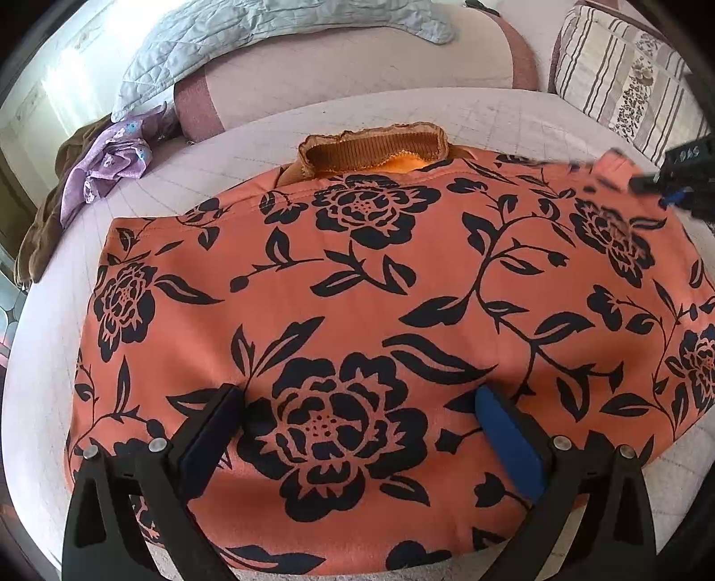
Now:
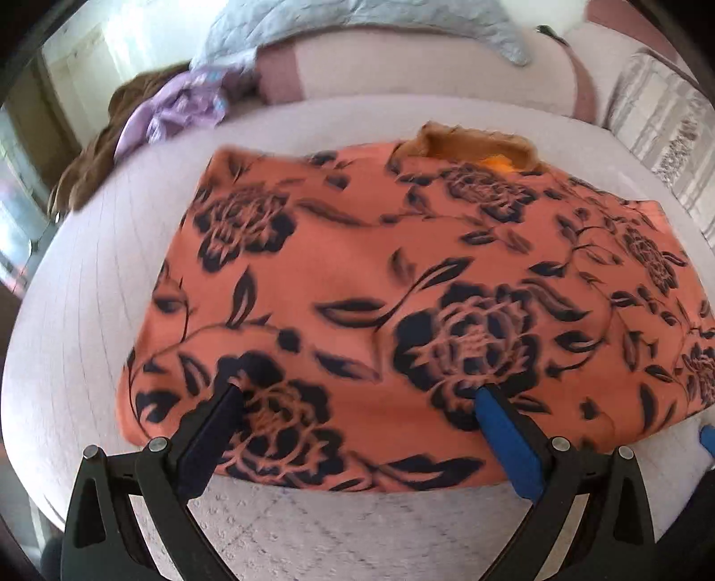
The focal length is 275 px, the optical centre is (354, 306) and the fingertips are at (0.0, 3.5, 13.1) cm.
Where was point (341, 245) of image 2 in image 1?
[187, 329]
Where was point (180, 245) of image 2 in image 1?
[88, 332]
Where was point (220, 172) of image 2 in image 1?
[114, 248]
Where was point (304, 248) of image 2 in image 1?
[161, 335]
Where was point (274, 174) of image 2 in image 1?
[157, 242]
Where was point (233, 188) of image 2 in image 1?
[124, 265]
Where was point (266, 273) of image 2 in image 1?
[135, 364]
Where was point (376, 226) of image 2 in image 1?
[221, 299]
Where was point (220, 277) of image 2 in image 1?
[109, 367]
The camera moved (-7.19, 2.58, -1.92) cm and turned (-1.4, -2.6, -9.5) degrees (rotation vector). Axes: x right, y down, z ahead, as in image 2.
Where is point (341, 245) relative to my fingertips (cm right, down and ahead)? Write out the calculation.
Same point in image 1: (187, 329)
Lens distortion: too large to triangulate
Depth by eye: about 14.0 cm
Right of the camera = (x - centre x) * depth / focal length = (341 - 354) * 14.0 / 275 = -0.7 cm
Down from the camera = (y - centre y) * depth / focal length = (245 - 306) * 14.0 / 275 = -3.1 cm
Offset = (right, down, depth) - fingertips = (-0.7, -3.1, 14.0) - (0.0, 3.5, 13.1) = (-0.7, -6.6, 0.9) cm
Would closing now pinch that exact spot? no
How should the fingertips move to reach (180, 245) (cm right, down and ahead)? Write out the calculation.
Same point in image 1: (88, 332)
Lens distortion: too large to triangulate
Depth by eye: about 15.8 cm
Right of the camera: about -11.9 cm
Down from the camera: about -4.2 cm
Offset = (right, down, depth) - fingertips = (-11.9, -4.2, 15.8) - (0.0, 3.5, 13.1) = (-11.9, -7.7, 2.7) cm
Would closing now pinch that exact spot? no
